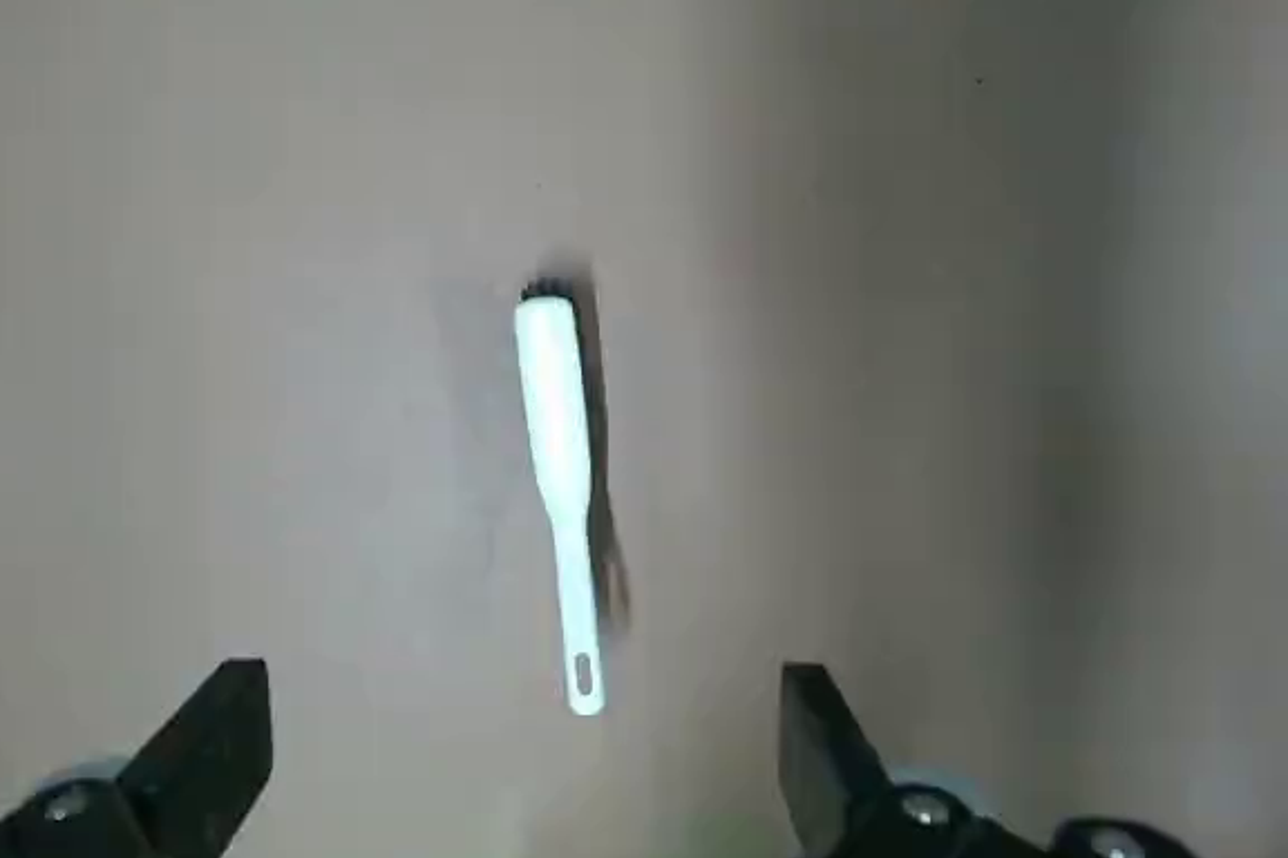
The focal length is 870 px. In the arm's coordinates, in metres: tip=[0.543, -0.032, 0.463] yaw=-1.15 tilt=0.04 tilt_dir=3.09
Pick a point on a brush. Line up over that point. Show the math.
Brush: at (557, 488)
Where the gripper would land: (588, 361)
Error right in the image ≈ -0.019 m
Error up in the image ≈ -0.078 m
Image right, in the arm's axes = (cos(yaw), sin(yaw)) = (cos(-1.15), sin(-1.15)) = (0.408, -0.913)
Image up, in the arm's axes = (-sin(yaw), cos(yaw)) = (0.913, 0.408)
Move = error right * image right + error up * image up = -0.019 * (0.408, -0.913) + (-0.078) * (0.913, 0.408) = (-0.079, -0.014) m
Goal = tip + move = (0.543, -0.032) + (-0.079, -0.014) = (0.464, -0.046) m
Length of the move = sqrt((-0.079)^2 + (-0.014)^2) = 0.080 m
Lined up before the move (within 0.02 m)? 0.080 >= 0.02, so no
